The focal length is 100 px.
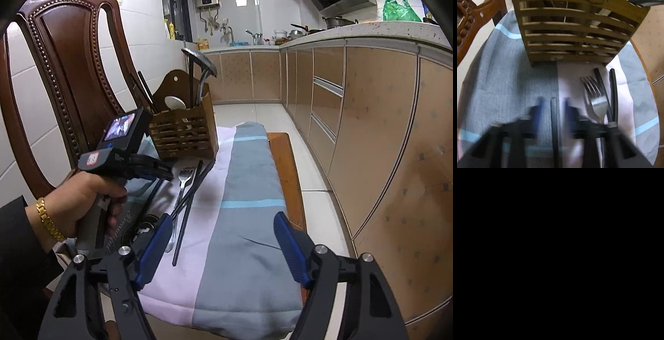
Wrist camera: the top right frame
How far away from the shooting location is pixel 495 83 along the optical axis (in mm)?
112

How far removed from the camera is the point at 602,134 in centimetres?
7.0

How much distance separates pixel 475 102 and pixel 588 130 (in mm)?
142

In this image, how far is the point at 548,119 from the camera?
110 millimetres

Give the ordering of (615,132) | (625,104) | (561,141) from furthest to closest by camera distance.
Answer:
(625,104)
(561,141)
(615,132)

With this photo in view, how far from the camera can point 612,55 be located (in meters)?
0.133

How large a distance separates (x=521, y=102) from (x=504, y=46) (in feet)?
0.342

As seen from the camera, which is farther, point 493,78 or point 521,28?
point 493,78

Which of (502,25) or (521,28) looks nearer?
(521,28)

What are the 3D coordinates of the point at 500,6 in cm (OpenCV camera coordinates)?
(-12.3, -15.8, 11.7)

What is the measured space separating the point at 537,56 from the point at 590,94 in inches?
3.53

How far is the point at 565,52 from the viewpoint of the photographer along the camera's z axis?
12.6 cm

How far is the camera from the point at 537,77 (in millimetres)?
131

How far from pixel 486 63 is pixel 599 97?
17.8 cm

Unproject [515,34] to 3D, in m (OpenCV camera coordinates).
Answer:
(-0.086, -0.095, 0.152)

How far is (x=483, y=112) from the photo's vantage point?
0.091 m

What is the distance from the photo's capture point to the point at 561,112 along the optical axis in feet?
0.383

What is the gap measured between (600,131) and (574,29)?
0.329 feet

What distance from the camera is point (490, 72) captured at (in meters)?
0.115

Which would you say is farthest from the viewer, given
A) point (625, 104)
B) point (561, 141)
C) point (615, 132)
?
point (625, 104)

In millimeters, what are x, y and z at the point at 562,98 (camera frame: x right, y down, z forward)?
(3, 19, 124)

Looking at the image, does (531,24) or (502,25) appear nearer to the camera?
(531,24)
